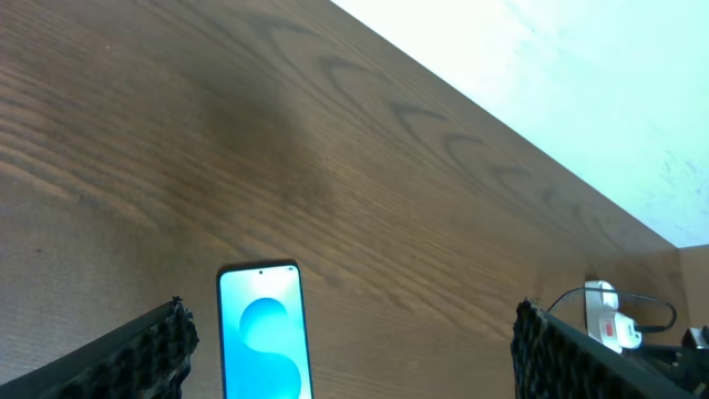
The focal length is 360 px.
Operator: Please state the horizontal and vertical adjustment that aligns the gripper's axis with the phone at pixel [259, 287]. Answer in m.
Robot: left by 0.087 metres; down by 0.139 metres
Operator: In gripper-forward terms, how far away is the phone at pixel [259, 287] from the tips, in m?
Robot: 0.182 metres
